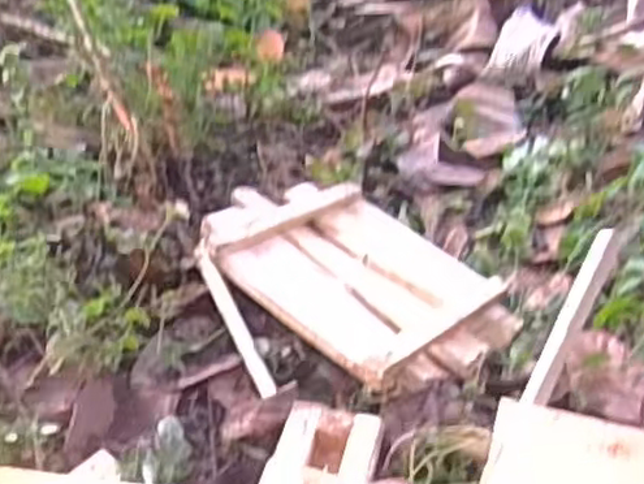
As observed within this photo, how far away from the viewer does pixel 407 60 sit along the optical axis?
1.565 m

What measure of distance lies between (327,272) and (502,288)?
0.695 ft

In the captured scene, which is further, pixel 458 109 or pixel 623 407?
pixel 458 109

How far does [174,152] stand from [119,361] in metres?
0.297

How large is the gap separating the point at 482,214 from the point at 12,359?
601mm

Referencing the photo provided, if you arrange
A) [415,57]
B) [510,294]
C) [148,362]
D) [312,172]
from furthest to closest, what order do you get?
[415,57]
[312,172]
[510,294]
[148,362]

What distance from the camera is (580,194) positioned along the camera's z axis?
1.105 metres

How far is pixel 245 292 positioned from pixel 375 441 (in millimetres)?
243

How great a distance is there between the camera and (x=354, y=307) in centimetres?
95.8

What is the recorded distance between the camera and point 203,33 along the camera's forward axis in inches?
50.50

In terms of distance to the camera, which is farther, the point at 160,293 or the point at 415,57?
the point at 415,57

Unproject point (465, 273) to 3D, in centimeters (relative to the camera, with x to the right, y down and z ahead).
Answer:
(17.5, 4.0, 104.5)

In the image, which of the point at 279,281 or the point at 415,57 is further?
the point at 415,57

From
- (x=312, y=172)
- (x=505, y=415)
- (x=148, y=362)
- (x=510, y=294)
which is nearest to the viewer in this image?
(x=505, y=415)

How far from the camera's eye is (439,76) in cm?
142.8

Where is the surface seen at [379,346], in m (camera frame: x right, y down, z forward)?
(0.061, 0.111, 0.903)

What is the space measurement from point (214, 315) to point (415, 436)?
27.7 cm

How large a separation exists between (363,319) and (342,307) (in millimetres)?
28

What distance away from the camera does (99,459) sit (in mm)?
836

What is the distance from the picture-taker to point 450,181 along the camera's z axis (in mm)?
1179

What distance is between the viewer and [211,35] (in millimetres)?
1287

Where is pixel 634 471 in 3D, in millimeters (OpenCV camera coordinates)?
(281, 207, 757)

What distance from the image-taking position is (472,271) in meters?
1.047
